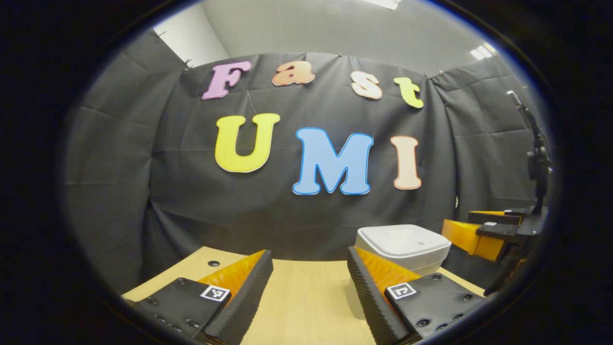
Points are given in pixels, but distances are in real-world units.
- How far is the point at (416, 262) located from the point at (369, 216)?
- roughly 46.4cm
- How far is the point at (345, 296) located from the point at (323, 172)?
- roughly 58.0cm
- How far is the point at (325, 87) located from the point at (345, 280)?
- roughly 101.9cm
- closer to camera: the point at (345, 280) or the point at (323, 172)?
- the point at (345, 280)
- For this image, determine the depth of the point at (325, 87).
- roughly 75.3cm
